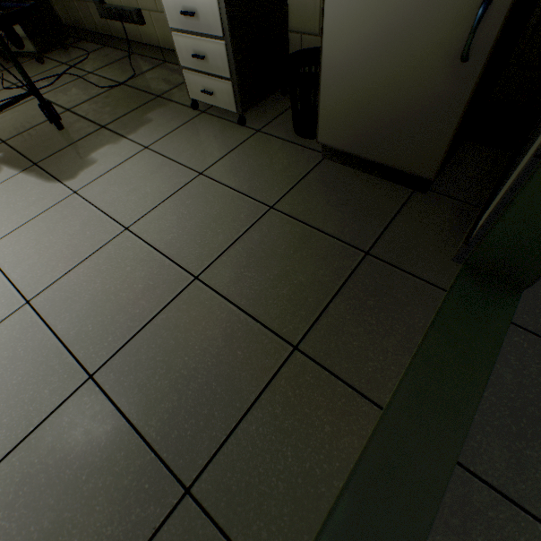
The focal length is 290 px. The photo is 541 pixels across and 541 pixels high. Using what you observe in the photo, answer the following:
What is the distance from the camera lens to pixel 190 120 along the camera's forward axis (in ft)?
6.43

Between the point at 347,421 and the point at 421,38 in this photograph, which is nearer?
the point at 347,421

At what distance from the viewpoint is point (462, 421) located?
2.57 feet

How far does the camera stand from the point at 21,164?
1822mm

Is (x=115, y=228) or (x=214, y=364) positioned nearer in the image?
(x=214, y=364)

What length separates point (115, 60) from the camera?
9.11ft

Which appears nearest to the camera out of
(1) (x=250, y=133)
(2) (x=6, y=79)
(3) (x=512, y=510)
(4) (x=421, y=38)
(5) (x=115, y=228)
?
(3) (x=512, y=510)

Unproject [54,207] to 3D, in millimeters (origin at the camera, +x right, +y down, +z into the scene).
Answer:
(-1160, -338, 1536)

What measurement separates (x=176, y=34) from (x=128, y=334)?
1.69 metres

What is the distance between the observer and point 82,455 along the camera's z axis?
0.83 metres

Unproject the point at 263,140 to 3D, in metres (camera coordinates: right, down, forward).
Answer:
(-0.04, -0.78, 1.74)

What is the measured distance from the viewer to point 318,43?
1720 millimetres

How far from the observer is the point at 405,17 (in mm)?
941

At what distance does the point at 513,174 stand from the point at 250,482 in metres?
1.21

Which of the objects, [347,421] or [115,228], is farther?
[115,228]

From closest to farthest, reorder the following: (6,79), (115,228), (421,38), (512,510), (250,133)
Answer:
(512,510)
(421,38)
(115,228)
(250,133)
(6,79)

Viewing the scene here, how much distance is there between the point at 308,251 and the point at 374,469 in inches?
30.4

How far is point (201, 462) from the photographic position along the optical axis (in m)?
0.80

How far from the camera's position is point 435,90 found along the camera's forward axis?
102cm

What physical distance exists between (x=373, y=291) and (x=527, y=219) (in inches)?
19.0

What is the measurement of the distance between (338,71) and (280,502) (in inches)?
59.1

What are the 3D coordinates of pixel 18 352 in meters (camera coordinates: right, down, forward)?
(-0.93, 0.30, 1.05)

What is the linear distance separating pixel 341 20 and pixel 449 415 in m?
1.35
